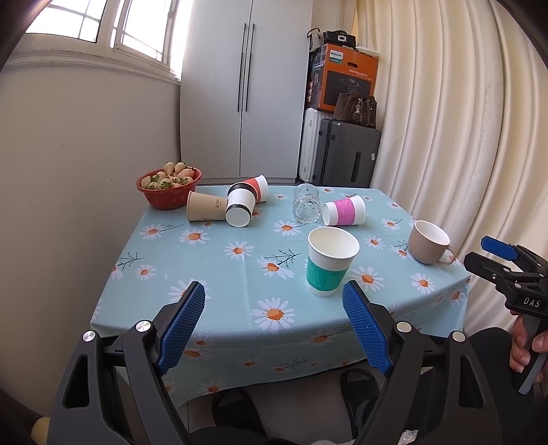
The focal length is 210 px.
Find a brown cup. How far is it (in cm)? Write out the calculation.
Location: (205, 206)
Endpoints: (186, 206), (225, 211)
Span in the image = √((225 - 186)² + (211 - 206)²) = 39 px
Physical span ≈ 8.6 cm
Distance from the camera = focal length × physical span / span in the image = 210 × 8.6 / 39 = 46.3 cm
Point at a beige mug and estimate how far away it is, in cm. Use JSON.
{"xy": [429, 241], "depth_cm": 35.7}
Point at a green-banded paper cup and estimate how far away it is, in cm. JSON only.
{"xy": [330, 262], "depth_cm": 26.8}
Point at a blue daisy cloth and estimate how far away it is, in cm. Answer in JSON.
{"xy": [219, 259], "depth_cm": 37.2}
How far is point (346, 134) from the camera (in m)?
1.216
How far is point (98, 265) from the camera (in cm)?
55.6
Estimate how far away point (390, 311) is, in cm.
30.1
